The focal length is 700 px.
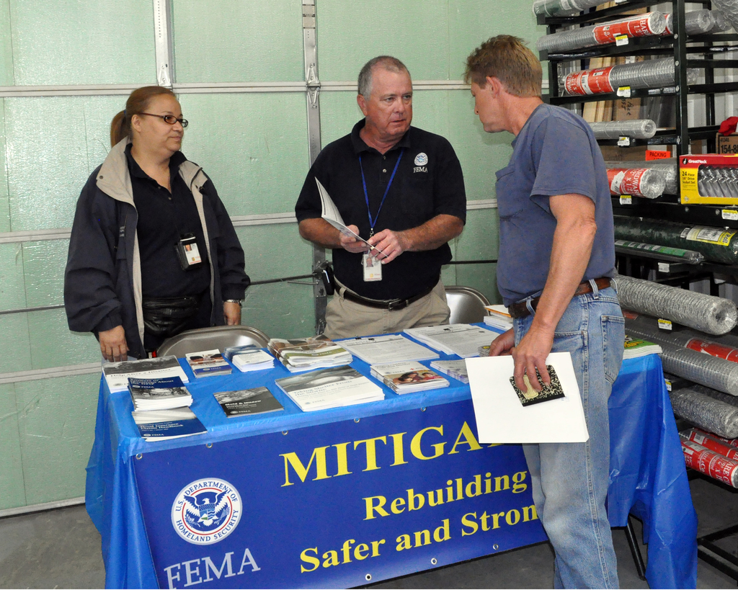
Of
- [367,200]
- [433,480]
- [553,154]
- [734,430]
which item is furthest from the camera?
[367,200]

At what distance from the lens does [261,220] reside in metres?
3.55

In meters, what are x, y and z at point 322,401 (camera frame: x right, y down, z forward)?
(-0.13, 0.30, 1.94)

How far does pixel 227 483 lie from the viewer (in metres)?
1.85

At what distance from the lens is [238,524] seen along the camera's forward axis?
73.5 inches

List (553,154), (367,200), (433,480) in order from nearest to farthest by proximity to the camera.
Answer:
(553,154) → (433,480) → (367,200)

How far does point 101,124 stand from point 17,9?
1.87 ft

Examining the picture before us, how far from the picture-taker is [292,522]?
1933 mm

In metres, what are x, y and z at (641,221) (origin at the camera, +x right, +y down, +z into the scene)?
(1.09, -0.29, 2.80)

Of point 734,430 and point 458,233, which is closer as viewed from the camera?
point 734,430

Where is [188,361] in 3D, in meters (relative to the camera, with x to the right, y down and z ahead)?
(-0.61, 0.22, 2.36)

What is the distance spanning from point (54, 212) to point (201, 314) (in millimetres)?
858

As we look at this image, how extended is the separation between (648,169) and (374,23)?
1701 mm

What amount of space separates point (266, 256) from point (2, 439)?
150 cm

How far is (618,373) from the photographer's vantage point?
214 centimetres

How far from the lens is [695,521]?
7.47ft

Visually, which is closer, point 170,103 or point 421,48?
point 170,103

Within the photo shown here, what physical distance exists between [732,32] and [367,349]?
1948 mm

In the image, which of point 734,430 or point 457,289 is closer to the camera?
point 734,430

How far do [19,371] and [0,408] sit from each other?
0.19m

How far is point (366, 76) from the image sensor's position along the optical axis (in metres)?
2.85

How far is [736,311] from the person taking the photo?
2.42 m

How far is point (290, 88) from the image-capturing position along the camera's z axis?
349 centimetres
